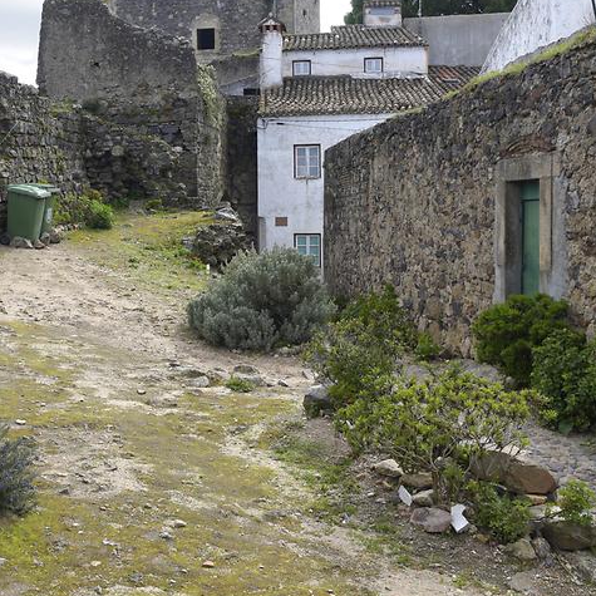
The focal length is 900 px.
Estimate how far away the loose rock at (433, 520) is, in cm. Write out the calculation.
Endpoints: (410, 519), (451, 521)
Actual size ≈ 22.2 cm
Size in pixels = √((451 − 410)² + (521 − 519)²) = 41 px
Distance from the camera = focal length × actual size ÷ size in pixels = 900 × 22.2 ÷ 41 = 487.3 cm
